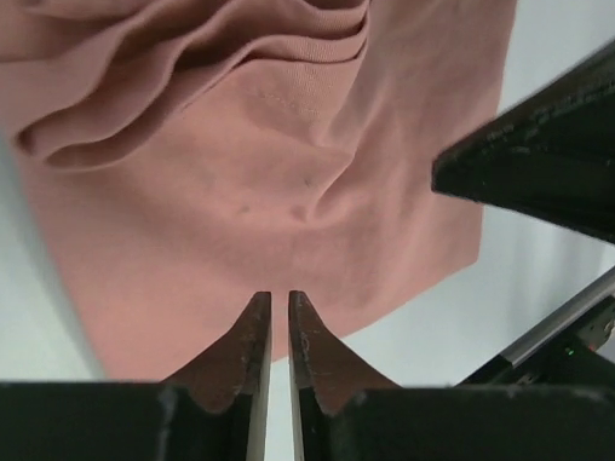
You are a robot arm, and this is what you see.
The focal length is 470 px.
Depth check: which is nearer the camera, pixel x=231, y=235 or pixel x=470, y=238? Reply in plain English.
It looks like pixel x=231, y=235 is nearer.
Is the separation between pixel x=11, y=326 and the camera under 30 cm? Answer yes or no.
yes
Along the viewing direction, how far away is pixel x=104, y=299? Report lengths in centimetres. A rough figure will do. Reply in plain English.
Maybe 19 cm.
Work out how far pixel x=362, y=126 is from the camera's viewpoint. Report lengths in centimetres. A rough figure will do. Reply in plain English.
Maybe 22 cm.
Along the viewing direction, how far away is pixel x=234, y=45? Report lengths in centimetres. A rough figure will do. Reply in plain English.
It's about 17 cm away.
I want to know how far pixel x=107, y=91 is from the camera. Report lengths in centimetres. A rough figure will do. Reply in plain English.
Approximately 15 cm.
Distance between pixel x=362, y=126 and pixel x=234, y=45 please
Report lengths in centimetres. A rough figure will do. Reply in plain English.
Best guess: 7 cm.
